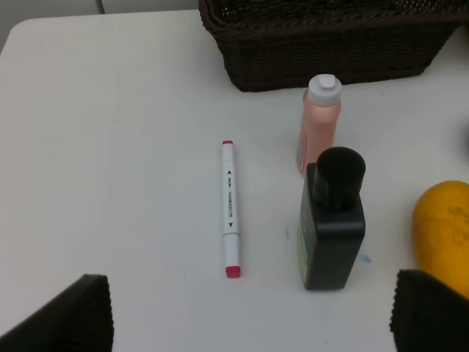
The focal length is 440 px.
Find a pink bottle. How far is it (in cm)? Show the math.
Location: (319, 121)
Edge pixels: (301, 122), (335, 126)
Size in pixels = √((335 − 301)² + (126 − 122)²) = 34 px
True size ≈ 3.1 cm
Depth = focal length × true size / size in pixels = 440 × 3.1 / 34 = 40.1 cm
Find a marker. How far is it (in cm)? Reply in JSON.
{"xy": [230, 208], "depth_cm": 41.5}
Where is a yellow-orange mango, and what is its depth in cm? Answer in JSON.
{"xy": [443, 226], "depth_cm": 35.5}
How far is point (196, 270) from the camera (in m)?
0.395
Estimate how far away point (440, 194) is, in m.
0.376
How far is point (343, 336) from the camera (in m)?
0.358
